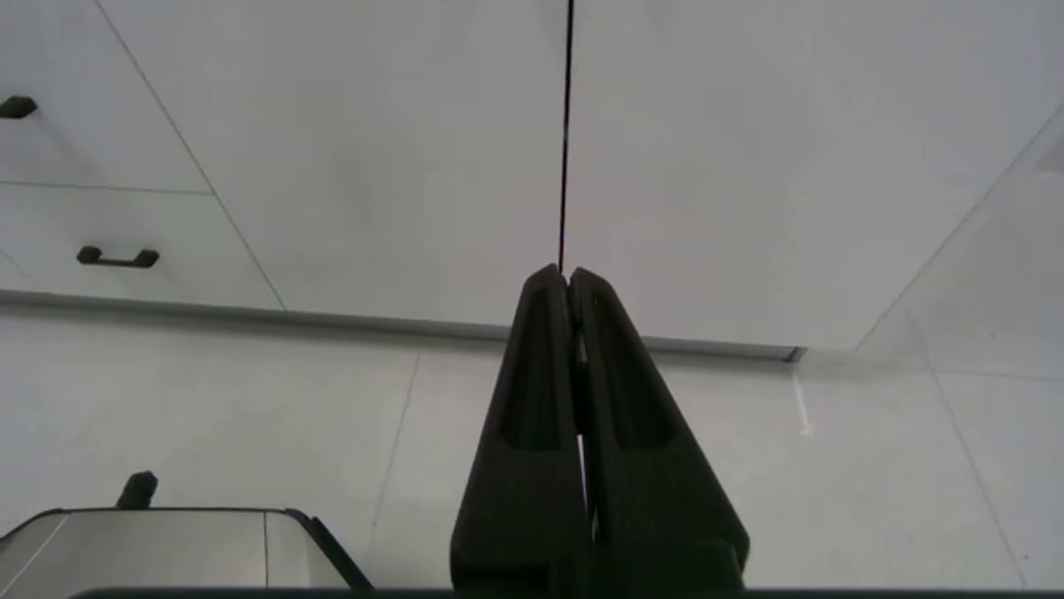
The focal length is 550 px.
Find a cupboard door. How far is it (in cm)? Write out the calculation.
Position in the image: (748, 150)
Edge pixels: (572, 174), (999, 174)
Span in the image = 999 − 572 = 427 px
Actual span ≈ 35.1 cm
Distance = focal length × actual span / span in the image = 550 × 35.1 / 427 = 45.2 cm
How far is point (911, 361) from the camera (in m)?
0.781
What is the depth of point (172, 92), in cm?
48.4
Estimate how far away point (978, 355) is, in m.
0.786
